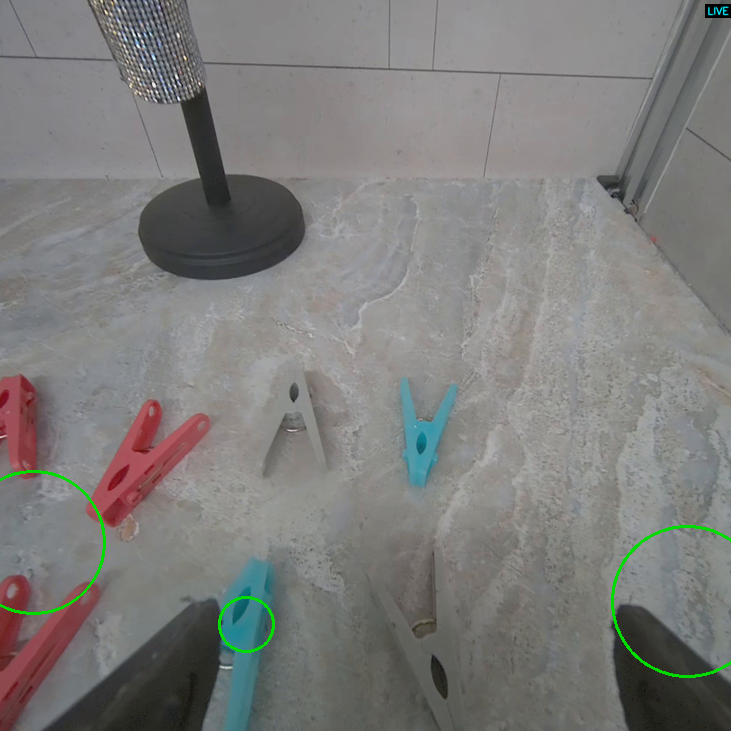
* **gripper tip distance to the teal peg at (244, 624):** 0.078 m.
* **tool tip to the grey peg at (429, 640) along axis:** 0.028 m.
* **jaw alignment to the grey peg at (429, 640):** 0.005 m to the right, 0.049 m down.
